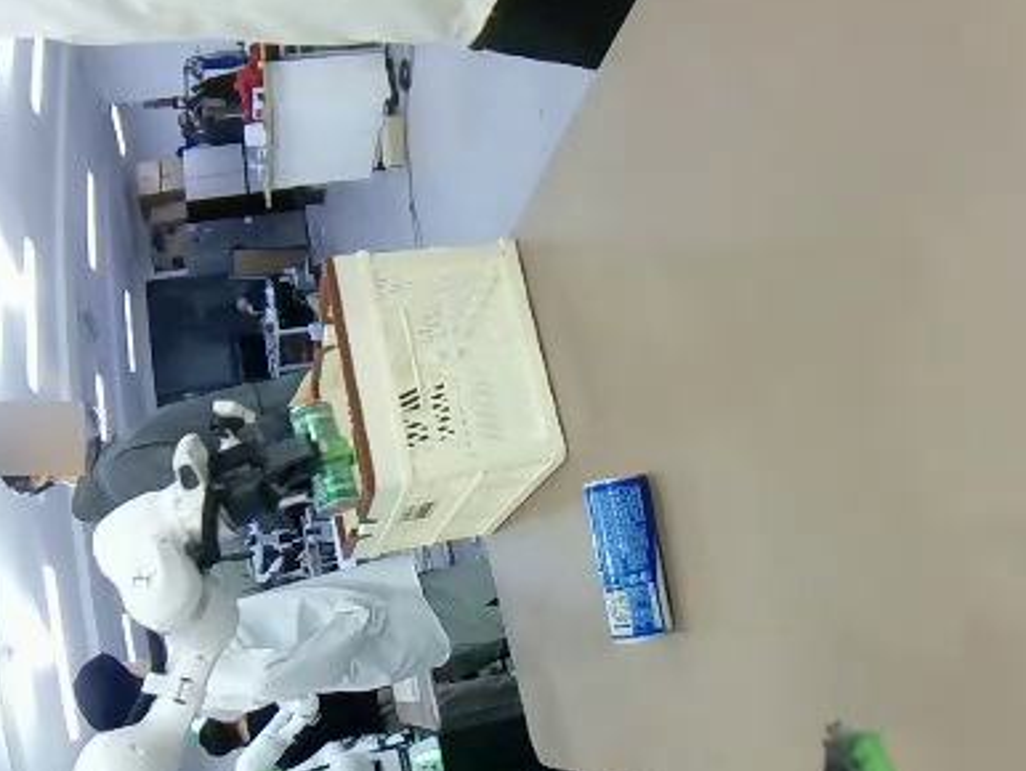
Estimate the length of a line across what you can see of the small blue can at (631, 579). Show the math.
True size ≈ 13.4 cm
Edge pixels: (615, 479), (642, 639)
Size in the image = sqrt((642 - 615)^2 + (639 - 479)^2) = 162 px
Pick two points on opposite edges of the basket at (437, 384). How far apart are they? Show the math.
True size ≈ 21.2 cm
Edge pixels: (339, 410), (546, 372)
Size in the image = sqrt((546 - 339)^2 + (410 - 372)^2) = 210 px
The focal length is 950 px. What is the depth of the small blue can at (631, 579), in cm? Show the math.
Depth = focal length * true size / size in the image = 950 * 13.4 / 162 = 78.6 cm
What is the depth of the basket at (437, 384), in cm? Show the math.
Depth = focal length * true size / size in the image = 950 * 21.2 / 210 = 95.9 cm
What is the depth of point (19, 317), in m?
4.746
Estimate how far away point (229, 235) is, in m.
5.472
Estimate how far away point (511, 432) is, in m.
0.943
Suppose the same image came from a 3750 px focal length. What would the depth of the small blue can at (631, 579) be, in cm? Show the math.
Depth = focal length * true size / size in the image = 3750 * 13.4 / 162 = 310.2 cm
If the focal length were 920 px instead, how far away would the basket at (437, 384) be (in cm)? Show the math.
Depth = focal length * true size / size in the image = 920 * 21.2 / 210 = 92.9 cm
